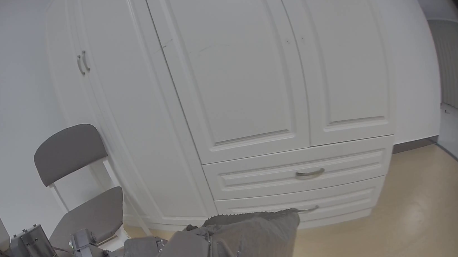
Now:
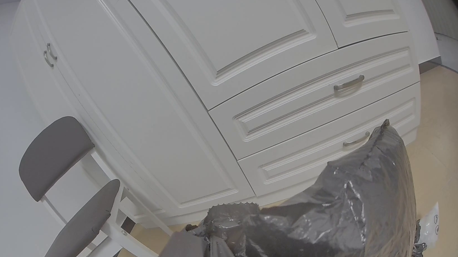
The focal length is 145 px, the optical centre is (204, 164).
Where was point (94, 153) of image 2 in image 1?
[105, 161]
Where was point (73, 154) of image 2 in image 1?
[89, 158]
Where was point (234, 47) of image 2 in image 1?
[232, 130]
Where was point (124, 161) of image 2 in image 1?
[128, 173]
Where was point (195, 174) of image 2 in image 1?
[182, 200]
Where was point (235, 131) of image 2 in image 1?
[217, 183]
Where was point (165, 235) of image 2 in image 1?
[143, 233]
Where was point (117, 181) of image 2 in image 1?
[120, 188]
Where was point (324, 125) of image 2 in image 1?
[282, 195]
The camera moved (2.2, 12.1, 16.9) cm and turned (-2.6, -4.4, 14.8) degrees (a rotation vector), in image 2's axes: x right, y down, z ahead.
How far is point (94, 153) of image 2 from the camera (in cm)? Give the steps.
Match in image 1: (105, 161)
Lens distortion: too large to triangulate
Depth ≈ 51.2 cm
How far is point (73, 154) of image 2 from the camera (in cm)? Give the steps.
Match in image 1: (89, 158)
Lens distortion: too large to triangulate
Depth ≈ 45.6 cm
